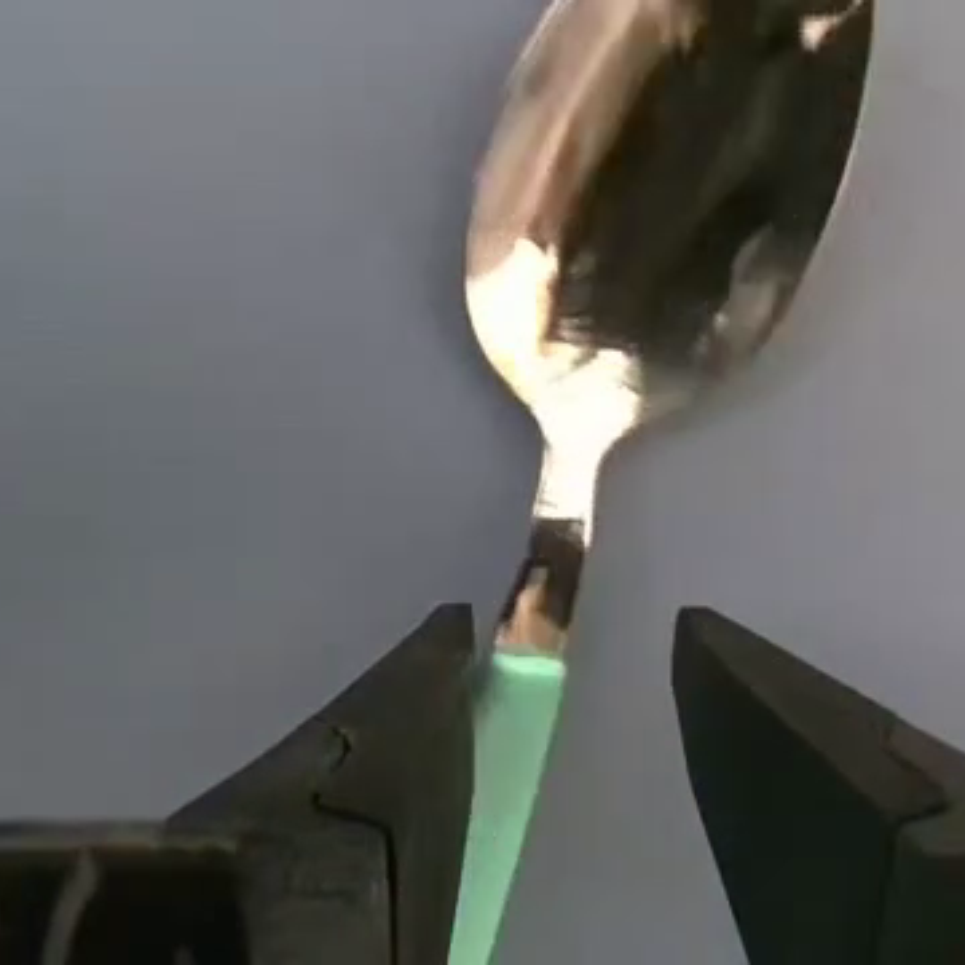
What's the horizontal offset of the green-handled spoon at (663, 164) from the tool tip in this view? Reply in plain English.
Approximately 0.8 cm right.
How far does the TCP still need to travel forward to reach the level of the green-handled spoon at (663, 164)? Reply in plain English.
I'd say 0.7 cm.
